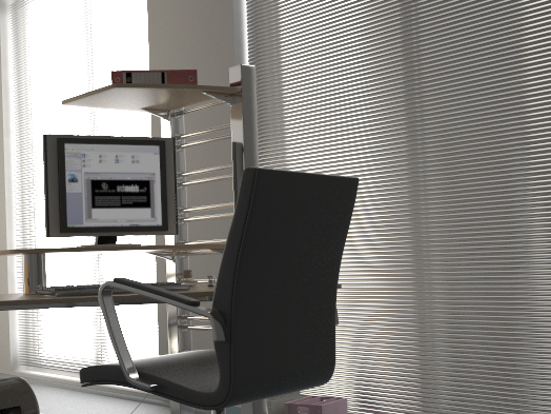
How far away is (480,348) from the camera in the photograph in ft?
12.6

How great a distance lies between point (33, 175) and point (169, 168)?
373 centimetres

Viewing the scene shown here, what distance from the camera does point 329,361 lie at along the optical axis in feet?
8.65

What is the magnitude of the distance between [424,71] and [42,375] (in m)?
3.86

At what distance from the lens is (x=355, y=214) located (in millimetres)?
4363

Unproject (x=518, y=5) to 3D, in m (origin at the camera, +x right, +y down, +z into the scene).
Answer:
(0.94, -0.78, 3.74)

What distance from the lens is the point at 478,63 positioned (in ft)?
12.7

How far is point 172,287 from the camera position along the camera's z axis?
9.79 feet

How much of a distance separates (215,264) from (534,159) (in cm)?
196

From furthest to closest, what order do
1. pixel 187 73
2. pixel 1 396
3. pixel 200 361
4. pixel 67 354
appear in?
1. pixel 67 354
2. pixel 187 73
3. pixel 1 396
4. pixel 200 361

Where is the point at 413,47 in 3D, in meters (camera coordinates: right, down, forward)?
(0.59, -0.68, 4.12)

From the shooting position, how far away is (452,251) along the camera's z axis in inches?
155

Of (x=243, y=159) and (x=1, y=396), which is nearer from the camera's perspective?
(x=1, y=396)

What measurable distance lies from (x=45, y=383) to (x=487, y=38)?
4.05m

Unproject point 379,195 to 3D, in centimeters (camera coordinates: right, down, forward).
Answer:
(46, -5, 426)

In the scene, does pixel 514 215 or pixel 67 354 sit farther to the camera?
pixel 67 354

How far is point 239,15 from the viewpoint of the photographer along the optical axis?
16.3ft

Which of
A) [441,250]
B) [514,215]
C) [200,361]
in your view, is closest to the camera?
[200,361]

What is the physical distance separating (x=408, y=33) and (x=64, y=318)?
3.42 metres

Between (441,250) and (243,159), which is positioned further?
(441,250)

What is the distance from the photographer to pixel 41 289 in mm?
2934

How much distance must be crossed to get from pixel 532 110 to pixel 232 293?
1.87 metres

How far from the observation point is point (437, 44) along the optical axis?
4032 mm
